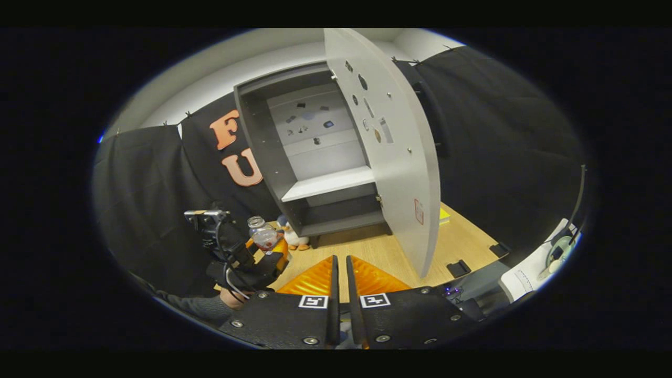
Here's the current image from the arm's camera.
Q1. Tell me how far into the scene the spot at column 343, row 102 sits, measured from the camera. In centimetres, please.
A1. 78.8 centimetres.

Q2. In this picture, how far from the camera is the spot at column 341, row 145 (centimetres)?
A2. 87.8 centimetres.

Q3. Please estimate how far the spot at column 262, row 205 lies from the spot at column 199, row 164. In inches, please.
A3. 25.2 inches.

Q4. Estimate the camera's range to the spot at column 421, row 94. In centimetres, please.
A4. 89.0 centimetres.

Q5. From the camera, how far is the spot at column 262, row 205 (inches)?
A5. 46.9 inches.

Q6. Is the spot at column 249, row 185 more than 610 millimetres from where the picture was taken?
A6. Yep.

